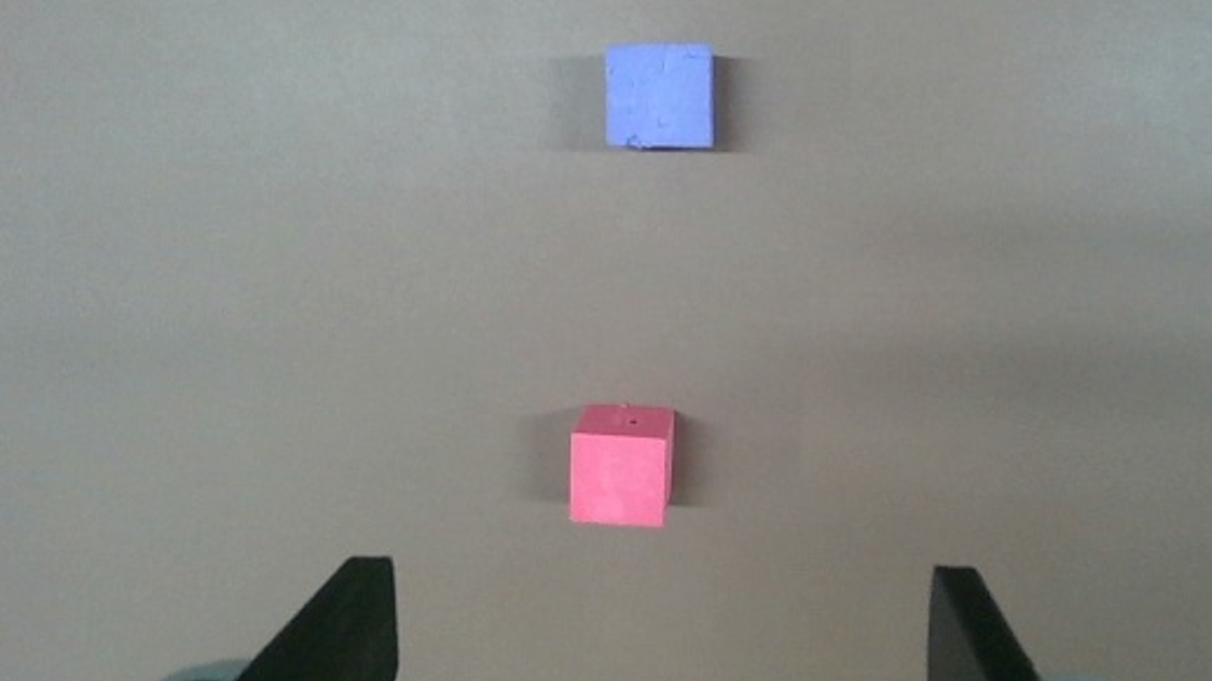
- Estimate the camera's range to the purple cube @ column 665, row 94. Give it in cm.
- approximately 53.2 cm
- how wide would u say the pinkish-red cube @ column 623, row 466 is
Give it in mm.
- approximately 65 mm
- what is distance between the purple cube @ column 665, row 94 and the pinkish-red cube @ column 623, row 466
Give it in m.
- approximately 0.230 m
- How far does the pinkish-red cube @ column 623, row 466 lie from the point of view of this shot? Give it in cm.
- approximately 56.8 cm
